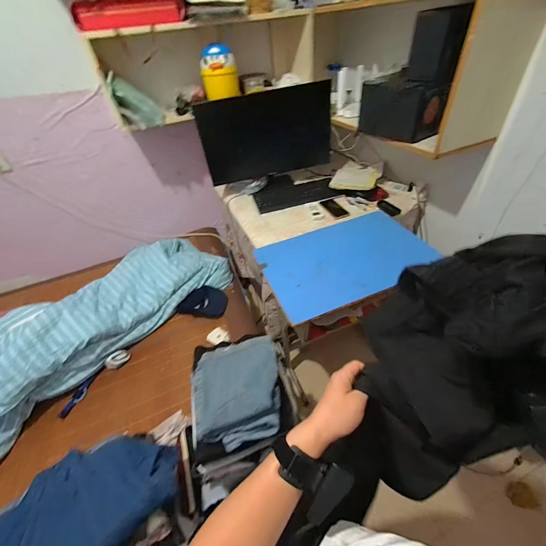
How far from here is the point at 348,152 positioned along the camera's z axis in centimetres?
153.9

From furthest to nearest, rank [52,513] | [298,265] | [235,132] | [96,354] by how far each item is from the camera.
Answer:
[235,132] > [96,354] > [298,265] > [52,513]

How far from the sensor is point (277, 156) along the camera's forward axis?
1.483 metres

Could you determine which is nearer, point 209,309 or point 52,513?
point 52,513

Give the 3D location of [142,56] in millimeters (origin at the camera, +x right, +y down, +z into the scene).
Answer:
(-518, -861, 1092)

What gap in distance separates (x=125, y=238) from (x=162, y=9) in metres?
1.329

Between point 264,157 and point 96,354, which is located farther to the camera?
point 264,157

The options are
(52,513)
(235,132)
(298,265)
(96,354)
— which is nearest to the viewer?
(52,513)

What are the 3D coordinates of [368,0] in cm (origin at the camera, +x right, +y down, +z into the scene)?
(36.6, -104.0, 104.8)

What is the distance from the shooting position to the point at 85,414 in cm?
103.6

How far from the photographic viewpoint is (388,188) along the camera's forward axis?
1.393 metres

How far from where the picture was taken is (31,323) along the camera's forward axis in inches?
40.72

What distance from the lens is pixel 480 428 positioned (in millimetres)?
315

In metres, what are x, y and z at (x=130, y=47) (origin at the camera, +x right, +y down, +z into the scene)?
(-0.539, -0.853, 1.036)

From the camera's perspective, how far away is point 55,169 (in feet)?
4.666

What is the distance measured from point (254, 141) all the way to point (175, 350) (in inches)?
43.08

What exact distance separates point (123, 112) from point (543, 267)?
1367 millimetres

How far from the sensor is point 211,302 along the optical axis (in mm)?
1382

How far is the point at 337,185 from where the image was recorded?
4.506 feet

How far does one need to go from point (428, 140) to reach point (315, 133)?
59.1 cm

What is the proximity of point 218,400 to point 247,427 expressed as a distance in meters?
0.090

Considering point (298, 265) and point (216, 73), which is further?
point (216, 73)

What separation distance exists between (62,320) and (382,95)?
1.477 meters
